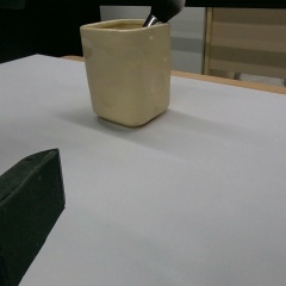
The span of the cup seen at 127,72 from edge to edge is 10 cm.
